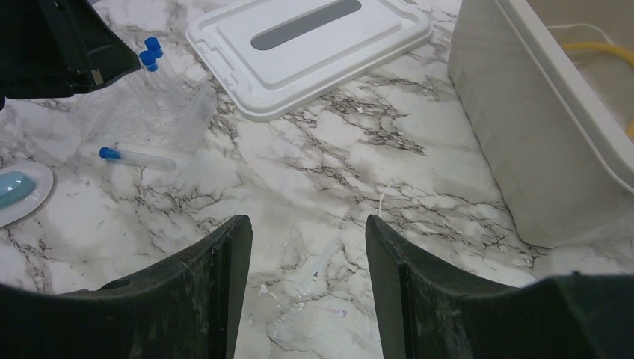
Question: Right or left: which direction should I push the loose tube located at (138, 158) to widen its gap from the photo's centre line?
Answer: left

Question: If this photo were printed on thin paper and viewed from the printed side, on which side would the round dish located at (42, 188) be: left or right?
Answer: left

